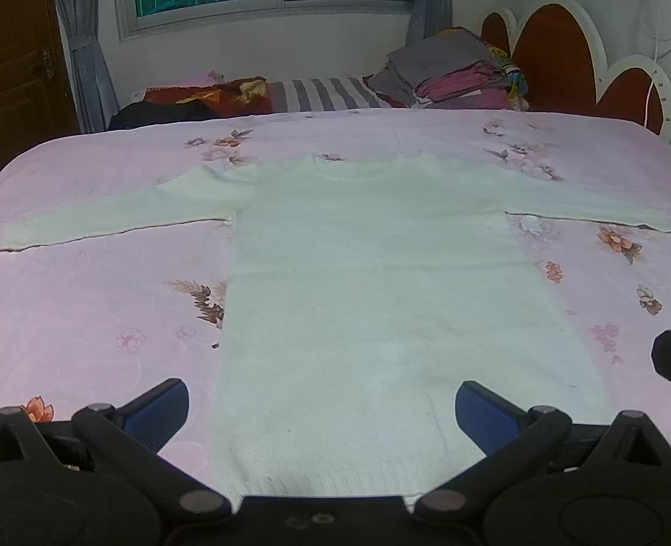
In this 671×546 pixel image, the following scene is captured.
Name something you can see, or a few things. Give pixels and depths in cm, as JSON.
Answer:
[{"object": "white knit sweater", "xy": [376, 269], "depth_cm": 46.0}, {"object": "pink floral bedsheet", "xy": [57, 298], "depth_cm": 41.4}]

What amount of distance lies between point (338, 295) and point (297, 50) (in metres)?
2.029

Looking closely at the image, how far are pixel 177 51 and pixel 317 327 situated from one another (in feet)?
6.939

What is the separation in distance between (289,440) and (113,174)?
59.4 centimetres

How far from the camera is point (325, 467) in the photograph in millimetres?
284

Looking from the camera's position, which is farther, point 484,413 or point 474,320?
point 474,320

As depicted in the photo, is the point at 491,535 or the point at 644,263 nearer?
the point at 491,535

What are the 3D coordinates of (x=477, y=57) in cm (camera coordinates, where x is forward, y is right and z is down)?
(159.5, 64.6, -97.5)

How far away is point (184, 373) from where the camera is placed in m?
0.346

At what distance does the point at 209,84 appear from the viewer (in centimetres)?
195.4

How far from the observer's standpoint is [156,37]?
1.797 metres

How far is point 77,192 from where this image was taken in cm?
60.8

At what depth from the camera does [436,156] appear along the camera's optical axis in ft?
2.279

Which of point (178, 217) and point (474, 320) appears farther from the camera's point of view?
point (178, 217)

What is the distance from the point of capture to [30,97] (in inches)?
68.41

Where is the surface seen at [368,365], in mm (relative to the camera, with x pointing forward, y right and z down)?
(358, 29, 81)

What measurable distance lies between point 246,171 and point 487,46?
161.5 cm

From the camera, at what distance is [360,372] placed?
0.352 meters
